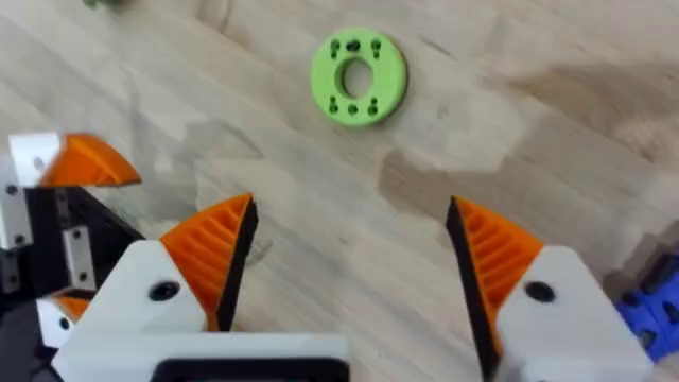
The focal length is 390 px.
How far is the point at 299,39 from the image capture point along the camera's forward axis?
387 millimetres

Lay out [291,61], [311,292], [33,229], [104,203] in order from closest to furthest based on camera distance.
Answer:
[33,229] → [291,61] → [311,292] → [104,203]

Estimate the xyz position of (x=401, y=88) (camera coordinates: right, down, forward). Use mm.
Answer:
(51, -86, 344)

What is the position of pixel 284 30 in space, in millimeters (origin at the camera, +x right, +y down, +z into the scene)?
(-60, -157, 391)

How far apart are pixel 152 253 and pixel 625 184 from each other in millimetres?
341

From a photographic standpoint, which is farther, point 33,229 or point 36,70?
point 36,70

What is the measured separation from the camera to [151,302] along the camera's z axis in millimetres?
130

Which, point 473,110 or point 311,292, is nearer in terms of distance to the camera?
point 473,110

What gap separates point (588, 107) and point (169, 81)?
0.428 meters

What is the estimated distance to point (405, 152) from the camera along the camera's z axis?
36.8 centimetres

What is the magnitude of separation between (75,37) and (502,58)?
511 millimetres

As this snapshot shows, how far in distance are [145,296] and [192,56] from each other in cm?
36.8

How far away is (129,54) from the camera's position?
0.467m

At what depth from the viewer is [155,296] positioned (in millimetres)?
137

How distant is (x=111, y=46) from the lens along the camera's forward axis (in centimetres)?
47.5

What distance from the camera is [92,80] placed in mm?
495

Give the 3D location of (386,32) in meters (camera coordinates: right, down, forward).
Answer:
(0.039, -0.141, 0.355)

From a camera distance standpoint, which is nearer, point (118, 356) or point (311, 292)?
point (118, 356)

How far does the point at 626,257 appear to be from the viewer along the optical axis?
320 mm

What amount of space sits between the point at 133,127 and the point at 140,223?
0.407 feet

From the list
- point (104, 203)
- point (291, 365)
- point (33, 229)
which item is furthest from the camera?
point (104, 203)

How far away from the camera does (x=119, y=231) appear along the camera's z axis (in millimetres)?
503
